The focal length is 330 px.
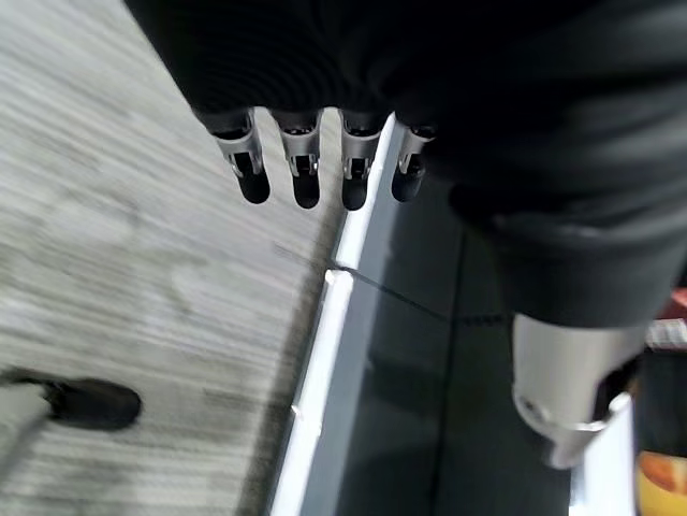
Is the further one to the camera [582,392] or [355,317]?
[355,317]

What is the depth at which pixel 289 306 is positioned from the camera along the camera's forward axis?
0.69 metres

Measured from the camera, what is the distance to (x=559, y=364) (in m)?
0.06

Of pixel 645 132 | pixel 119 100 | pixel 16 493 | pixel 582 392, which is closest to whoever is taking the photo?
pixel 645 132

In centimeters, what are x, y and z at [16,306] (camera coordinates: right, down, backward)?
(-45.2, 3.8, -45.5)

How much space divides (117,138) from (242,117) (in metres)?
0.60

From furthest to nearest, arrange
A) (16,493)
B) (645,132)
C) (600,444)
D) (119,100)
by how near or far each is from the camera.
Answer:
(119,100)
(16,493)
(600,444)
(645,132)

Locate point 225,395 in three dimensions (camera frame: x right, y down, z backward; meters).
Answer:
(-0.219, 0.206, -0.596)

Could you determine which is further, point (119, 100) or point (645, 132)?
point (119, 100)

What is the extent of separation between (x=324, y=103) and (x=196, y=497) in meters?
0.67

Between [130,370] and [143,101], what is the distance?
17.83 inches

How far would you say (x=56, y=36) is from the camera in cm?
52.4

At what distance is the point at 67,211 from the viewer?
0.50 metres

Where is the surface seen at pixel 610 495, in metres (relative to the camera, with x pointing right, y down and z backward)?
(0.201, 0.167, -0.258)

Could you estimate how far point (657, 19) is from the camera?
0.04 metres

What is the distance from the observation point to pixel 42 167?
0.49 metres

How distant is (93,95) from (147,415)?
0.52 metres

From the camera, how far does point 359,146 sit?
13.9cm

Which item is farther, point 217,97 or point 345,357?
point 345,357

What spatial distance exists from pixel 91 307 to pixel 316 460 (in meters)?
0.41

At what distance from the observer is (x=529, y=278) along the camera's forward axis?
5.5 cm

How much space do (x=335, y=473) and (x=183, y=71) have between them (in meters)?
0.58

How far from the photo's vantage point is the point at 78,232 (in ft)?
1.66
